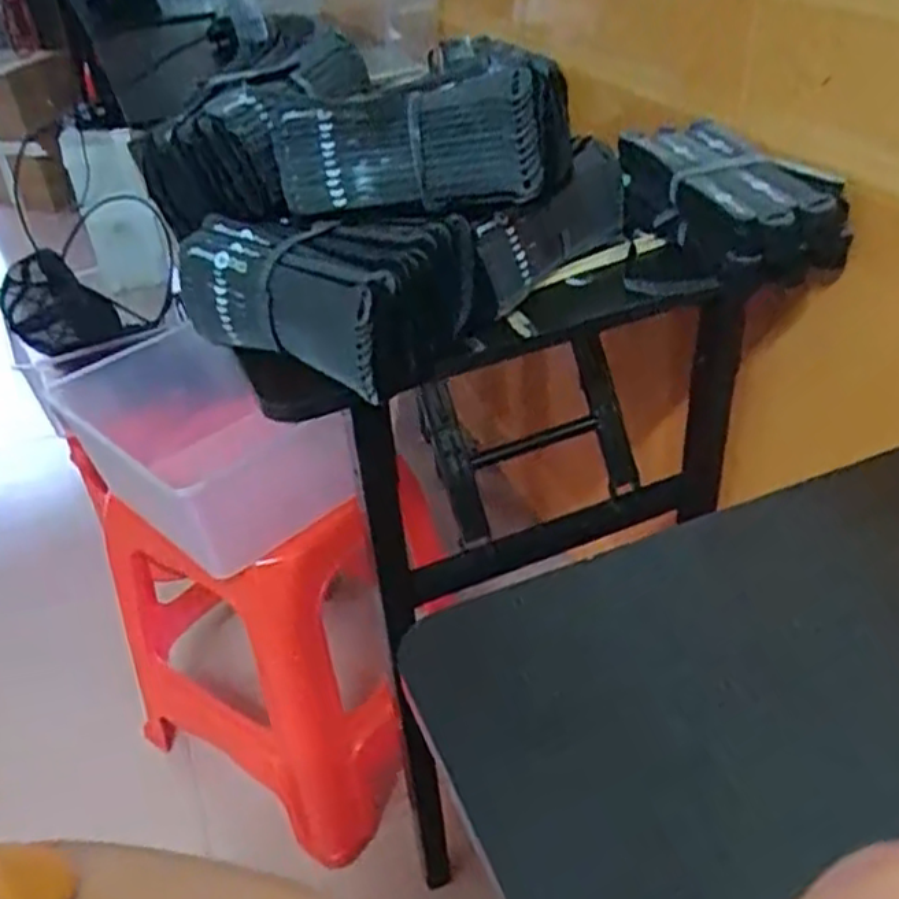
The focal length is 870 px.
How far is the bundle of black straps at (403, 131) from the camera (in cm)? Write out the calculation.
Edge pixels: (272, 141), (567, 116)
True span ≈ 22.6 cm
Apparent span = sqrt((567 - 272)^2 + (141 - 116)^2) = 296 px
Depth = focal length * true span / apparent span = 870 * 22.6 / 296 = 66.4 cm
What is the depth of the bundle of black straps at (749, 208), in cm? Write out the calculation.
Edge pixels: (623, 205), (849, 205)
True span ≈ 20.0 cm
Apparent span = 849 - 623 = 226 px
Depth = focal length * true span / apparent span = 870 * 20.0 / 226 = 77.0 cm
